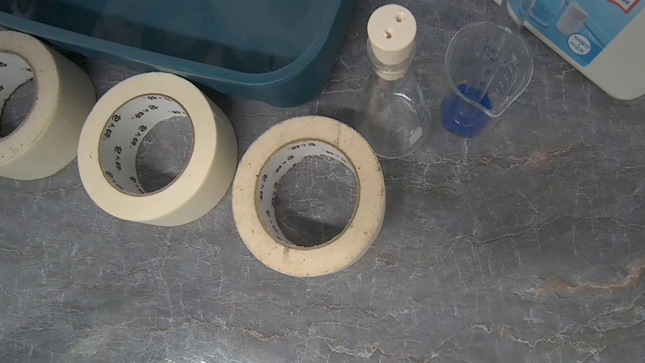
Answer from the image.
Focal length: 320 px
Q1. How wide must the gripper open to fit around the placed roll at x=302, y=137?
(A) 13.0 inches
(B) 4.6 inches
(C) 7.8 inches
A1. (B) 4.6 inches

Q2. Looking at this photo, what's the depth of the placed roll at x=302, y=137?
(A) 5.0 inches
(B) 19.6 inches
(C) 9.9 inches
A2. (C) 9.9 inches

